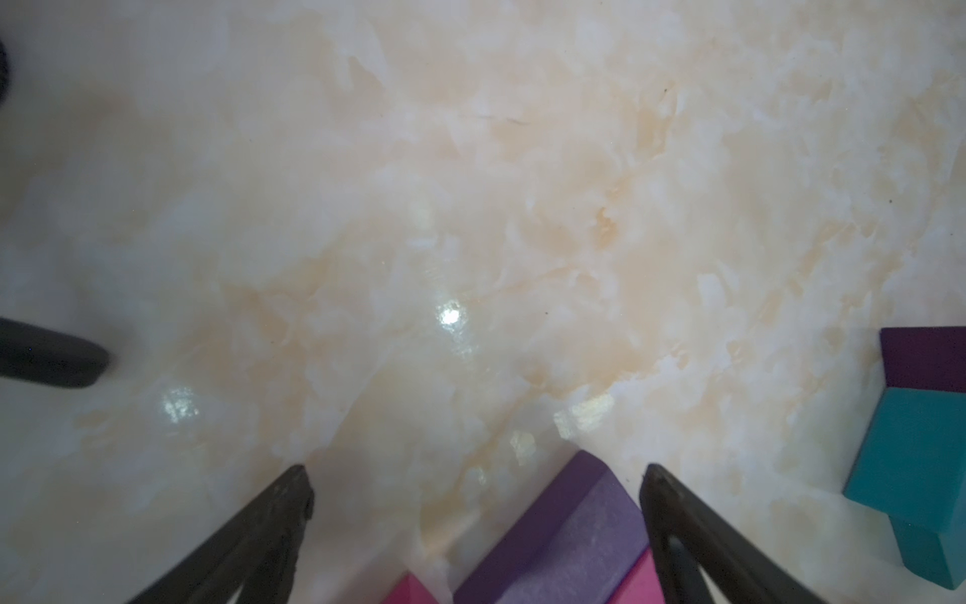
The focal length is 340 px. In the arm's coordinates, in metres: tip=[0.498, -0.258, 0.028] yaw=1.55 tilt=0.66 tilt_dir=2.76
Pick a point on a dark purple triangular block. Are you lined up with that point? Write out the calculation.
Dark purple triangular block: at (565, 556)
Where the gripper would land if it went straight down: (466, 467)
Gap right in the picture ~ 0.026 m
Gap up in the picture ~ -0.021 m
Picture right, in the arm's axes = (cos(yaw), sin(yaw)) = (cos(1.55), sin(1.55)) = (0.021, 1.000)
Picture up, in the arm's axes = (-sin(yaw), cos(yaw)) = (-1.000, 0.021)
Move = gap right * picture right + gap up * picture up = 0.026 * (0.021, 1.000) + (-0.021) * (-1.000, 0.021) = (0.022, 0.026) m
Goal = tip + move = (0.498, -0.258) + (0.022, 0.026) = (0.520, -0.232) m
Distance to move = sqrt(0.022**2 + 0.026**2) = 0.034 m
Lined up (within 0.02 m)? 0.034 >= 0.02, so no
